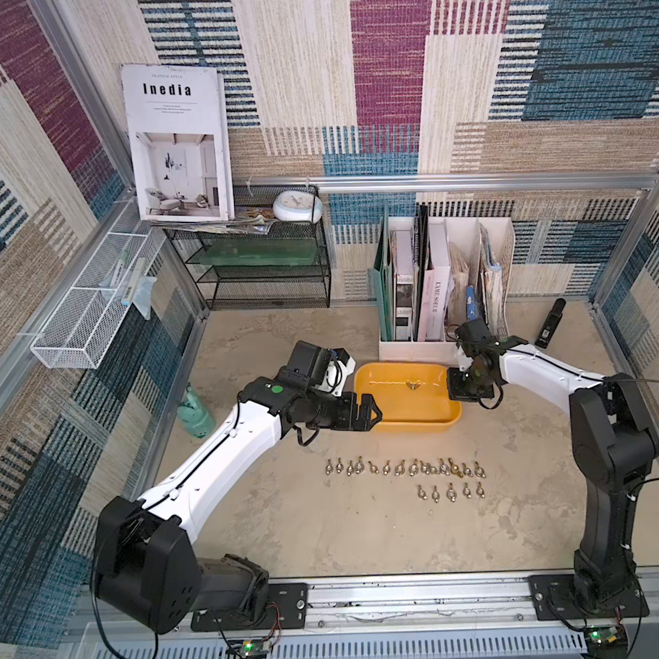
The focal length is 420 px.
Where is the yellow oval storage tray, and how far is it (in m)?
(412, 392), 1.035 m
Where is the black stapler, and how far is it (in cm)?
(552, 322), 113.8 cm
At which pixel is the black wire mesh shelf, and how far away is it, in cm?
(286, 264), 94.7 cm
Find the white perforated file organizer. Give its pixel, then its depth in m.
(447, 274), 0.944 m
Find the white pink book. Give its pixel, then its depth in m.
(434, 284), 0.968 m
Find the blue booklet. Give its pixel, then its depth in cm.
(470, 292), 101.4 cm
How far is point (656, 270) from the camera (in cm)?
101.3
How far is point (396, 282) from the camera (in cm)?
94.3
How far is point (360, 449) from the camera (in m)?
0.947
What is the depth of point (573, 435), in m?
0.569
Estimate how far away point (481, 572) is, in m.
0.799
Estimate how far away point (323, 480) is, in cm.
90.2
